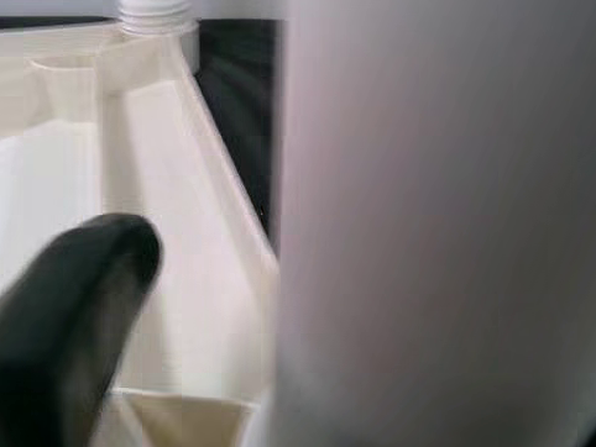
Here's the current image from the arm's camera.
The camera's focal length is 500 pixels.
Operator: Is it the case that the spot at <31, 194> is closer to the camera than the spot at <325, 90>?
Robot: No
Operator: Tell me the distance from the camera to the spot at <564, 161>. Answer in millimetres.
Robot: Looking through the camera, the spot at <564, 161> is about 44 mm away.
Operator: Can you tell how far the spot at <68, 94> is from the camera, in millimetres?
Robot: The distance between the lens and the spot at <68, 94> is 263 mm.
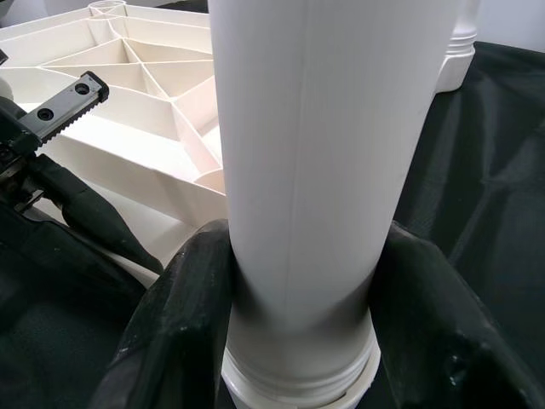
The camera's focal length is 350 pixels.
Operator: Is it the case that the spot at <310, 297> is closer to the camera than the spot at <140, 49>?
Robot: Yes
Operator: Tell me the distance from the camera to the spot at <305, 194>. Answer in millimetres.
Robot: Looking through the camera, the spot at <305, 194> is about 56 mm away.
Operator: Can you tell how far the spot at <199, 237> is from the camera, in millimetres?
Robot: The distance between the lens and the spot at <199, 237> is 78 mm.
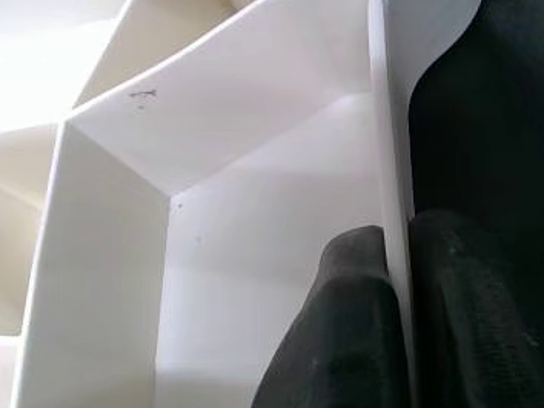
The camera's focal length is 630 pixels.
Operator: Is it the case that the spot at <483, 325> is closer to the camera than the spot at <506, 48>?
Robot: Yes
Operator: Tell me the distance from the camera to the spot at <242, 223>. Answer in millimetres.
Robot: Looking through the camera, the spot at <242, 223> is about 137 mm away.
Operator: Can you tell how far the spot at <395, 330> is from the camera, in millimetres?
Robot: The distance between the lens and the spot at <395, 330> is 63 mm.
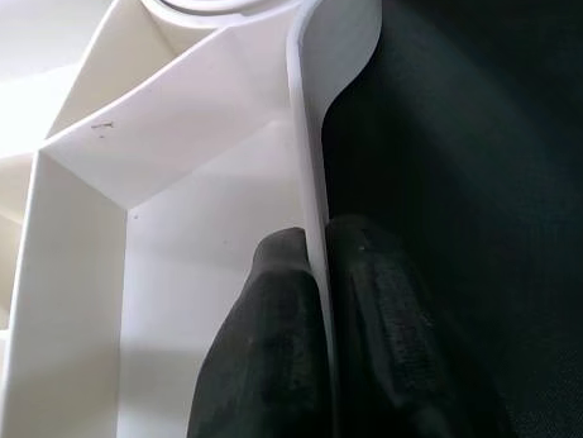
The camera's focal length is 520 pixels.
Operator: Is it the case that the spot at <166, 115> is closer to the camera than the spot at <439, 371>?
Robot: No
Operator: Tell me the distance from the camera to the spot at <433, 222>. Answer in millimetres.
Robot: Looking through the camera, the spot at <433, 222> is about 112 mm away.
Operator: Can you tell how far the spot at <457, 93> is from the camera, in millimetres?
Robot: The distance between the lens and the spot at <457, 93> is 123 mm.
